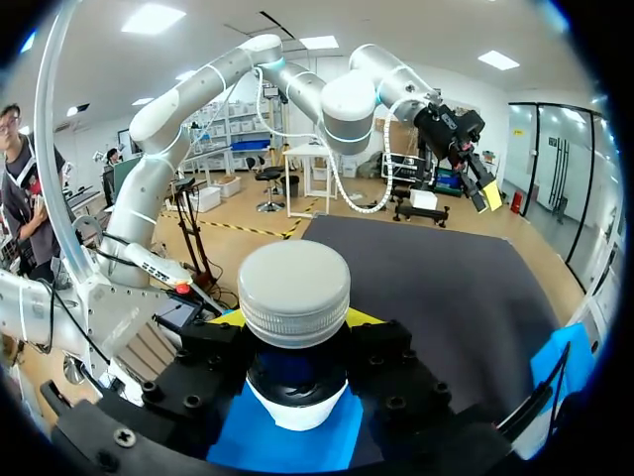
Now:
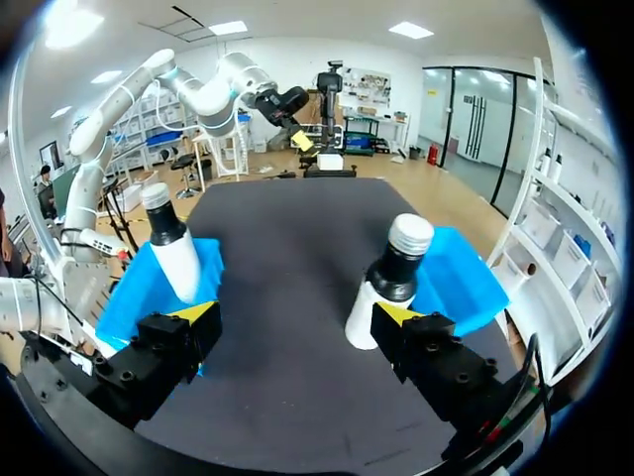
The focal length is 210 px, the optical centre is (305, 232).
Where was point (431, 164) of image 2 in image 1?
[514, 212]
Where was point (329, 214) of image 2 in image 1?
[474, 291]
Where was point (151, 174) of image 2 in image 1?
[232, 179]
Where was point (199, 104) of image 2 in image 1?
[332, 103]
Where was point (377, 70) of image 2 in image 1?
[465, 103]
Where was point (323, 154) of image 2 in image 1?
[417, 190]
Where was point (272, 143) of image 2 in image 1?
[362, 169]
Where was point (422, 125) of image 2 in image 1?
[508, 168]
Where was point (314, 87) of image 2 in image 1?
hidden
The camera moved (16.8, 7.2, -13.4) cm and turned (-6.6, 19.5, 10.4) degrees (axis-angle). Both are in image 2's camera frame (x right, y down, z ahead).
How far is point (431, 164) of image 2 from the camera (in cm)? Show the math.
Same point in image 1: (514, 212)
Lens distortion: too large to triangulate
Depth ≈ 366.2 cm
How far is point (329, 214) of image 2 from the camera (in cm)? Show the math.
Same point in image 1: (474, 291)
Lens distortion: too large to triangulate
Depth ≈ 55.6 cm
